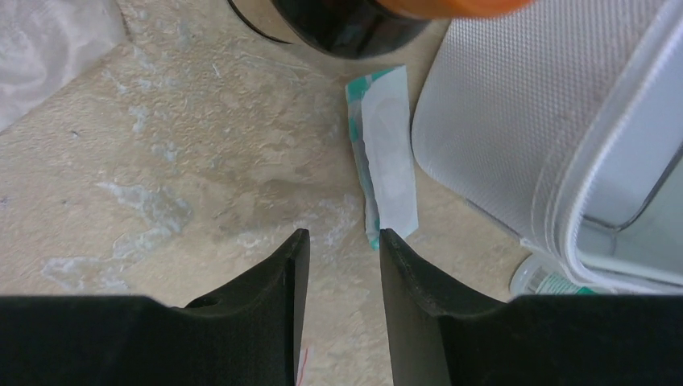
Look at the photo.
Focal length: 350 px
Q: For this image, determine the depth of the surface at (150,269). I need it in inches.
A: 5.6 in
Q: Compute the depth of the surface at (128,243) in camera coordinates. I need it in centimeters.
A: 13.3 cm
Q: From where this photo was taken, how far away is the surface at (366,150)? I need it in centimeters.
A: 15.6 cm
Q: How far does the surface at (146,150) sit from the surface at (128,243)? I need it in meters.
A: 0.038 m
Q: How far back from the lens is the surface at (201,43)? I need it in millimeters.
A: 115 mm
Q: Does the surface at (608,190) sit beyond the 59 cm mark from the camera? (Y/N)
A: N
